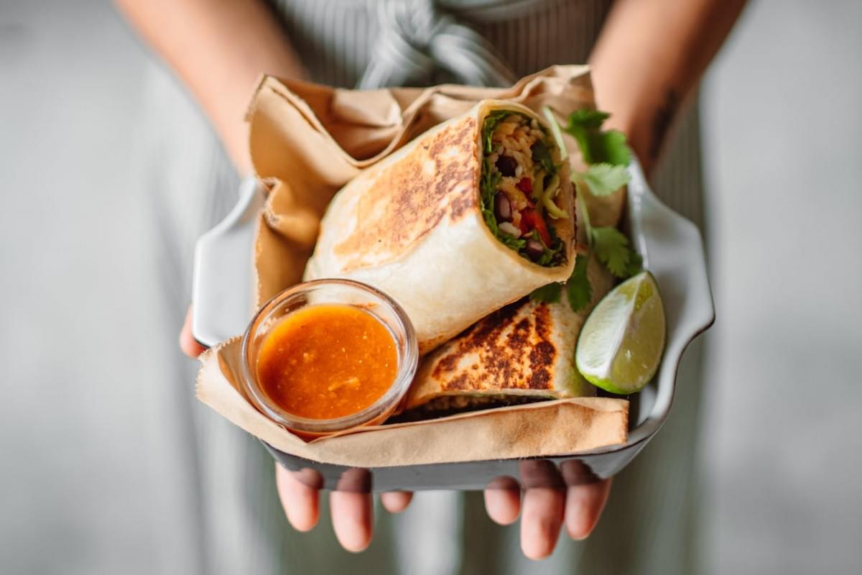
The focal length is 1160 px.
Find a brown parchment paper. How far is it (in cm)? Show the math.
Location: (286, 238)
Edge pixels: (320, 86), (465, 458)
Size in the image = √((465 - 320)² + (458 - 86)²) = 399 px
Physical size ≈ 18.2 cm
Depth = focal length · physical size / size in the image = 1160 · 18.2 / 399 = 52.9 cm
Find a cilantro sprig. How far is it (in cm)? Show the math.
Location: (594, 184)
Edge pixels: (585, 306), (595, 111)
Size in the image = √((595 - 585)² + (306 - 111)²) = 195 px
Physical size ≈ 8.7 cm
Depth = focal length · physical size / size in the image = 1160 · 8.7 / 195 = 51.8 cm
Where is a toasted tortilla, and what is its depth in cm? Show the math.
Location: (434, 232)
Edge pixels: (320, 232), (573, 234)
Size in the image = √((573 - 320)² + (234 - 232)²) = 253 px
Physical size ≈ 10.6 cm
Depth = focal length · physical size / size in the image = 1160 · 10.6 / 253 = 48.6 cm
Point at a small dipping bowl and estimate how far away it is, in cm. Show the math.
Location: (339, 298)
Edge pixels: (241, 366), (414, 336)
Size in the image = √((414 - 241)² + (366 - 336)²) = 176 px
Physical size ≈ 7.4 cm
Depth = focal length · physical size / size in the image = 1160 · 7.4 / 176 = 48.8 cm
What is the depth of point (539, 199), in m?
0.48
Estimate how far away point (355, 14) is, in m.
0.60
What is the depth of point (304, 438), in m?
0.48
